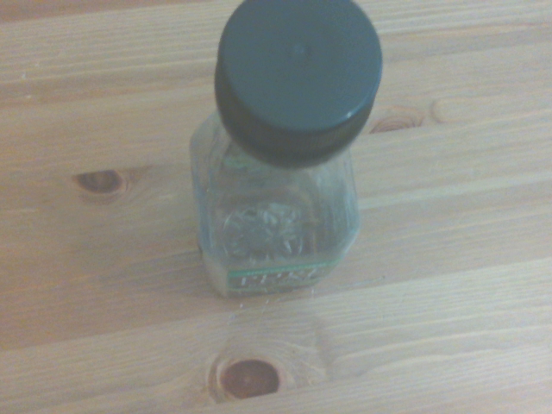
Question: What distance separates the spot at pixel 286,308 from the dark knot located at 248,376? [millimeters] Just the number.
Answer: 41

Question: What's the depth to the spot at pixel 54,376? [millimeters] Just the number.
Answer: 270

